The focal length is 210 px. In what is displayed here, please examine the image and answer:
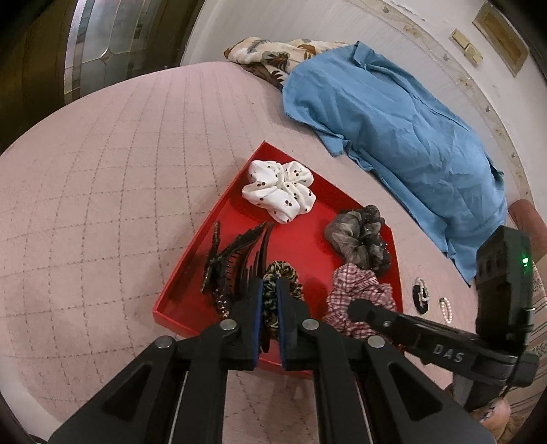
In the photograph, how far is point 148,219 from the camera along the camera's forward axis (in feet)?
0.536

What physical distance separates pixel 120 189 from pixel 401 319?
262 millimetres

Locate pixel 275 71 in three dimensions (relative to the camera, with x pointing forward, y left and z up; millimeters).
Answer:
(465, -9, 440)

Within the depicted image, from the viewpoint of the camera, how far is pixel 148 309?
0.408 feet

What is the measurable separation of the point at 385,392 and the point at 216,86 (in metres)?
0.538

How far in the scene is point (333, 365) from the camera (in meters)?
0.055

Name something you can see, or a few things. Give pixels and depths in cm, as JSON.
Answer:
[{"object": "pink bedspread", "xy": [103, 171], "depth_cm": 16.4}]

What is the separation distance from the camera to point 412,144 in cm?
43.8

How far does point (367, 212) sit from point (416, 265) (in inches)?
8.93

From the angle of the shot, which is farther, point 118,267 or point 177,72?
point 177,72

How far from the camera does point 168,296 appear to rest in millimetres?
123

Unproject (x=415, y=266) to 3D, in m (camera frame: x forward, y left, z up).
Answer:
(0.353, -0.294, -0.075)

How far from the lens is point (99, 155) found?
0.559ft

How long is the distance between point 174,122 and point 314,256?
27.1 cm

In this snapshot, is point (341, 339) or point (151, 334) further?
point (151, 334)

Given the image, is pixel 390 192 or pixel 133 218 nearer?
pixel 133 218

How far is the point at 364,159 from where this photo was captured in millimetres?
511

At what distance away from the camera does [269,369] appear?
0.128 meters
